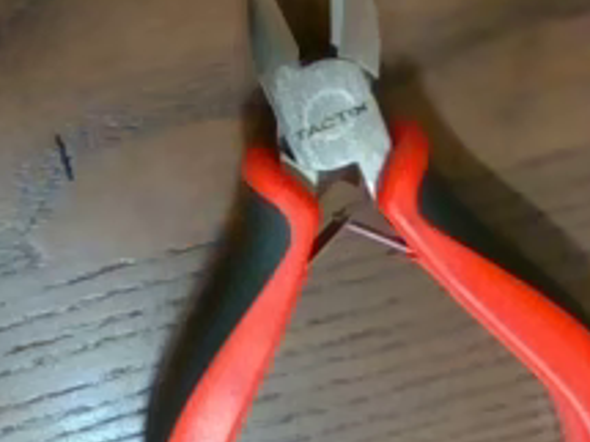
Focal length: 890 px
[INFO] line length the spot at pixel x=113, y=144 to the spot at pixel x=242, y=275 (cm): 3
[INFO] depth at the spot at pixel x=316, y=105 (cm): 12
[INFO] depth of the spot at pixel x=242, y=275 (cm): 13
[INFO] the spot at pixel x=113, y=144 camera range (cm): 13
